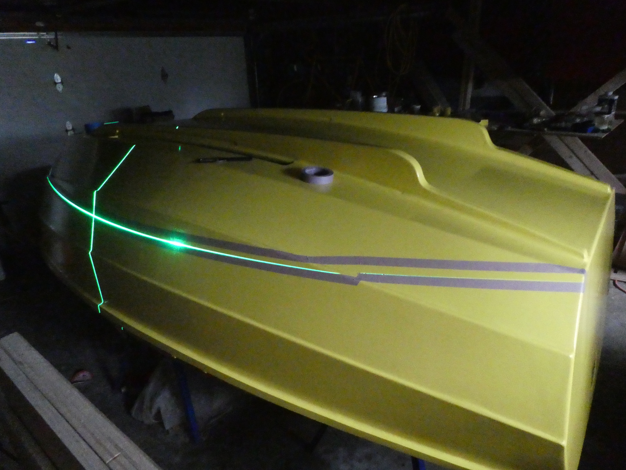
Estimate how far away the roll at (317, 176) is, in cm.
132.7
